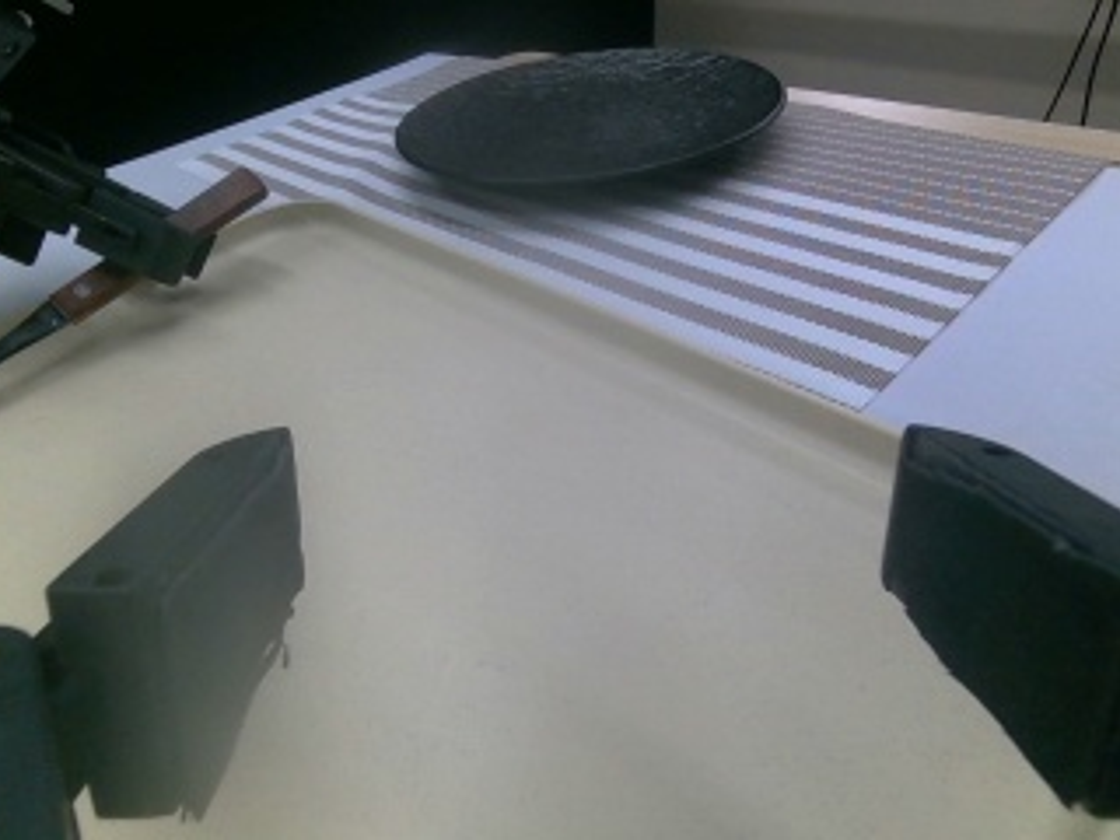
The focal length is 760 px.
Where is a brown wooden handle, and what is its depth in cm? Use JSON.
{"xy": [239, 190], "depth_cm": 32.7}
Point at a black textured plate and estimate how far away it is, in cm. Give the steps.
Location: (579, 117)
Opposite edges: (396, 140), (781, 92)
Size in the image = √((781 - 396)² + (140 - 92)²) = 388 px
True size ≈ 20.1 cm
Distance from the camera = focal length · true size / size in the image = 760 · 20.1 / 388 = 39.4 cm
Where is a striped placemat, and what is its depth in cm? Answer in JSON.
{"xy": [799, 253], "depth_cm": 30.1}
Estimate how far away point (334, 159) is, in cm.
45.5
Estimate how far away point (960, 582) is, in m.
0.083
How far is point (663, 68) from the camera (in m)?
0.461
